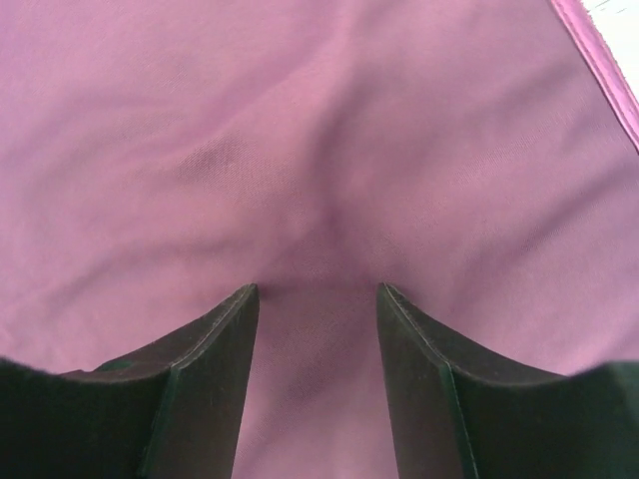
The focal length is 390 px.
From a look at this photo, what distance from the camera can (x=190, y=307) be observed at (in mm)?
159

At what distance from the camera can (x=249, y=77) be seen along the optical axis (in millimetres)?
133

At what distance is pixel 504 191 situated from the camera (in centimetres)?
14.0

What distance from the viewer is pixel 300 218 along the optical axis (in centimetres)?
14.6

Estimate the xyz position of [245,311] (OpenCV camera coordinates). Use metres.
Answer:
(-0.024, 0.022, 0.124)

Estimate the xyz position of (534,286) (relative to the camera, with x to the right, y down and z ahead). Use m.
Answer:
(0.082, 0.016, 0.148)

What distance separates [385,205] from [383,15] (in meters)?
0.063

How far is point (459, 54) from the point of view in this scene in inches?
5.07

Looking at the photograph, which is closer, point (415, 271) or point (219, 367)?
point (219, 367)

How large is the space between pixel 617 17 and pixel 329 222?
0.114 metres

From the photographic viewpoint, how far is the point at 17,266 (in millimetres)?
159

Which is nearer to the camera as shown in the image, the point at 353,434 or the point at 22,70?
the point at 22,70

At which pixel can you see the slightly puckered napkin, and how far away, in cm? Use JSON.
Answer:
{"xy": [319, 129], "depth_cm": 13.7}

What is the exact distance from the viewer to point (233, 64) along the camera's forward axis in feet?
0.435

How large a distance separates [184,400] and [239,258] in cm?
8.5

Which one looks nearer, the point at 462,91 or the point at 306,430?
the point at 462,91

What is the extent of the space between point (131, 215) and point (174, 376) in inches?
3.98

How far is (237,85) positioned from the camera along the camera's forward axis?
13.4cm
